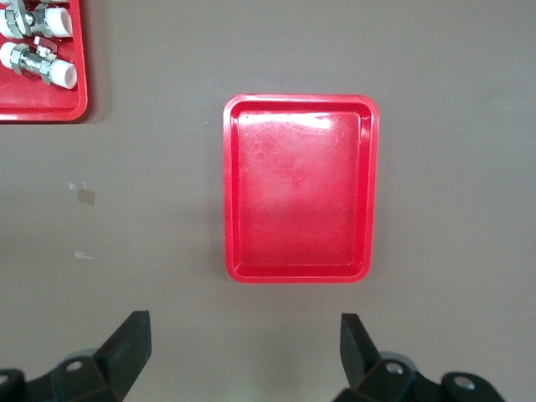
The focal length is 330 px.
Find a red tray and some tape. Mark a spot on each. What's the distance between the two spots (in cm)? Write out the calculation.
Red tray: at (300, 151), depth ≈ 58.3 cm
Tape: at (80, 255), depth ≈ 60.9 cm
Offset in the image plane ≈ 45.5 cm
Depth offset = 60.9 - 58.3 = 2.6 cm
Straight-line distance = √(offset in the image plane² + depth offset²) = √(45.5² + 2.6²) = 45.6 cm
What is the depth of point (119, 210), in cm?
59.7
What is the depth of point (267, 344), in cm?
64.4
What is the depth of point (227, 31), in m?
0.549
